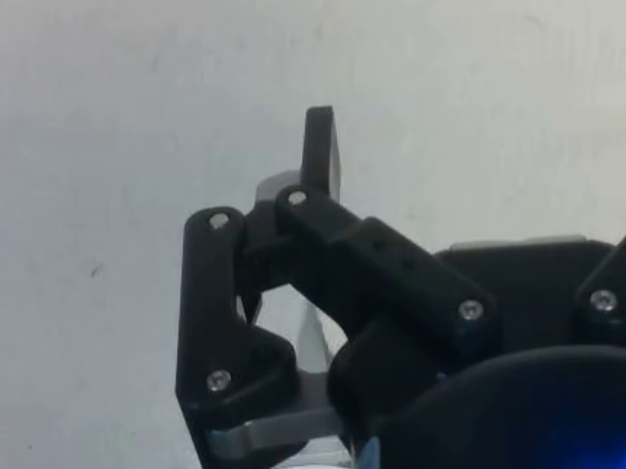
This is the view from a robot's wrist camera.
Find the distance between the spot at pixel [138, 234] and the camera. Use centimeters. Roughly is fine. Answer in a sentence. From the lens, the spot at pixel [138, 234] is about 62 cm away.
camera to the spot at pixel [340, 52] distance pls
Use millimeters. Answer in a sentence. From the viewpoint of this photo, the spot at pixel [340, 52] is 537 mm away.
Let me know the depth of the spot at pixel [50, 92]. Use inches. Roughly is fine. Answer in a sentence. The camera sees the spot at pixel [50, 92] at a depth of 22 in.
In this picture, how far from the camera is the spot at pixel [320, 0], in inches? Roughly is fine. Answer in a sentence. The camera is separated from the spot at pixel [320, 0] by 20 in.
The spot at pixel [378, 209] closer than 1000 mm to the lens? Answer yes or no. Yes.
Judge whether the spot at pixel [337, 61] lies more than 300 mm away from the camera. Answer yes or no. Yes.
